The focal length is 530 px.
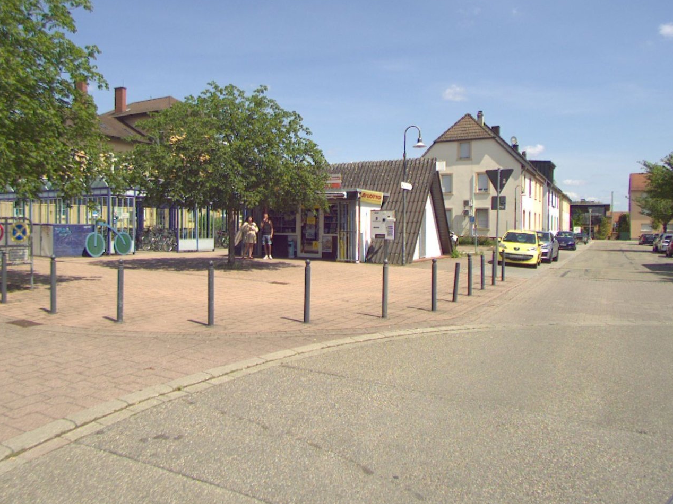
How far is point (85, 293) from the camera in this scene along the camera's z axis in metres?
9.77

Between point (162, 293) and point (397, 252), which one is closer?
point (162, 293)

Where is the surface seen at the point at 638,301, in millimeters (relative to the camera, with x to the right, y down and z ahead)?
(6033, 945, 11523)

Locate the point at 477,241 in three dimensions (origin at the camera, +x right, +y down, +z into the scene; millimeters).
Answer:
(10877, -823, 42759)

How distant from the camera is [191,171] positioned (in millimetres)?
15662

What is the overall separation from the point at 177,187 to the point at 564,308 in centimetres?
1132

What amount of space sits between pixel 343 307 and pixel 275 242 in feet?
44.4

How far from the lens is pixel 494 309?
9.72 m

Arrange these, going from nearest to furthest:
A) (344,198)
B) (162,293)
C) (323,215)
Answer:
(162,293) → (344,198) → (323,215)

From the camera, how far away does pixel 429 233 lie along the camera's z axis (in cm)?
2298

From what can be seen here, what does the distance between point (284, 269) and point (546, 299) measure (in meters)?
7.62

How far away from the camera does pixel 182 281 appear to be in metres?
12.4

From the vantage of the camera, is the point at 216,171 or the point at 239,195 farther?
the point at 239,195

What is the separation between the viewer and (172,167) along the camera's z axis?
15.1 meters

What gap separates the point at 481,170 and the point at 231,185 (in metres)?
35.6

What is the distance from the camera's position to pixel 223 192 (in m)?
15.7

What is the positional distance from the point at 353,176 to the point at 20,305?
16.8 meters

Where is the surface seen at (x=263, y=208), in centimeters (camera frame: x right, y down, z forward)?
(-263, -149, 1867)

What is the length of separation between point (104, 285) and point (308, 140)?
7.87 m

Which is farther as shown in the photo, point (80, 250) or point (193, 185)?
point (80, 250)

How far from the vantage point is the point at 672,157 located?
148ft

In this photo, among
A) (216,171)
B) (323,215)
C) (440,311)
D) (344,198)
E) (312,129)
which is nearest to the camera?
(440,311)

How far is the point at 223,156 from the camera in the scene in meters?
14.3
